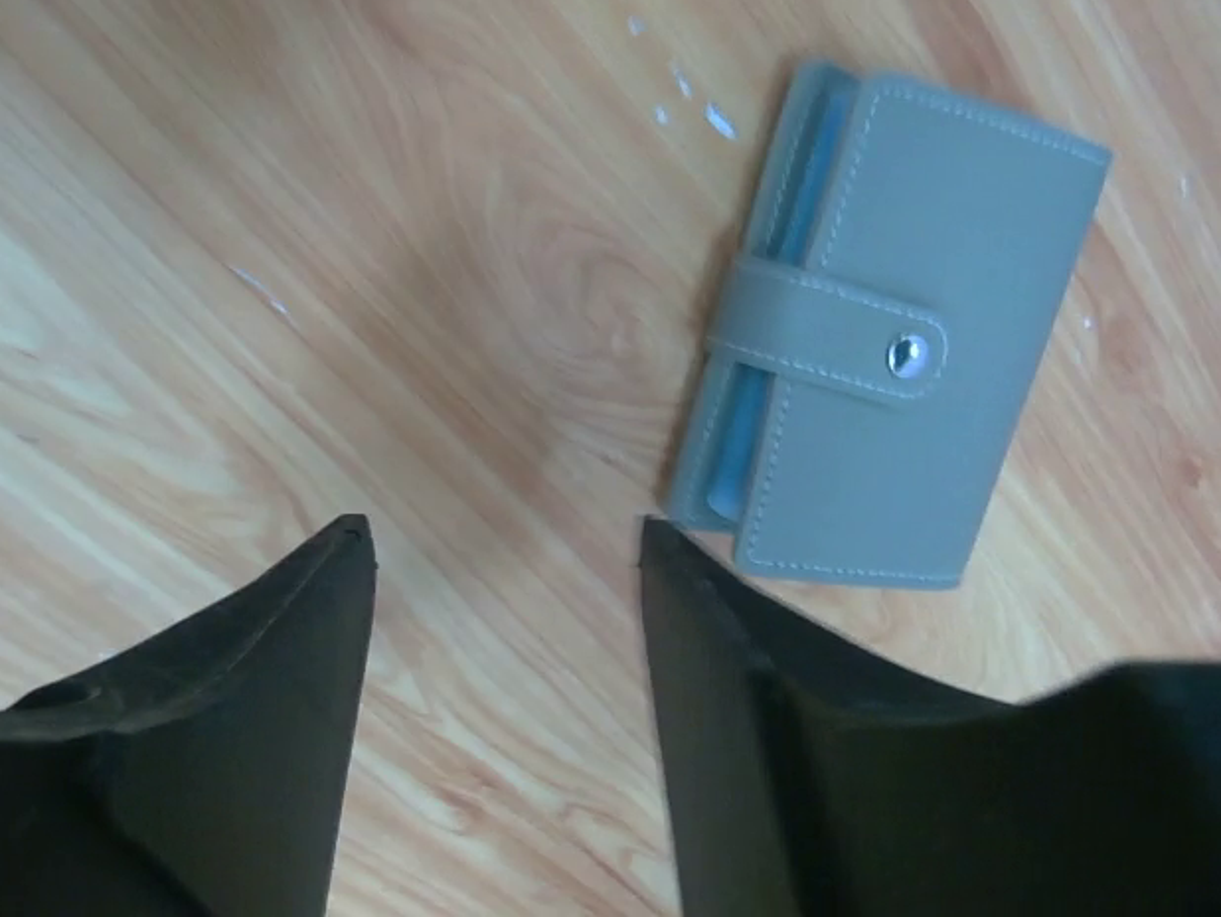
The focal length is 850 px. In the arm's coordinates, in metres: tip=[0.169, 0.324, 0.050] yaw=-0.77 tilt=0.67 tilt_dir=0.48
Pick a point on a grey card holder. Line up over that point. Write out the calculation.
Grey card holder: at (923, 206)
Spot straight below the gripper: (437, 478)
Gap right in the picture ≈ 0.098 m
Gap up in the picture ≈ 0.056 m
Picture right, in the arm's axes = (cos(yaw), sin(yaw)) = (cos(-0.77), sin(-0.77)) = (0.718, -0.696)
Picture up, in the arm's axes = (-sin(yaw), cos(yaw)) = (0.696, 0.718)
Move = gap right × picture right + gap up × picture up = 0.098 × (0.718, -0.696) + 0.056 × (0.696, 0.718) = (0.109, -0.028) m
New position = tip + move = (0.169, 0.324) + (0.109, -0.028) = (0.278, 0.296) m
Distance to move = √(0.109² + (-0.028)²) = 0.113 m
Lined up to begin with (within 0.02 m)? 0.113 ≥ 0.02, so no
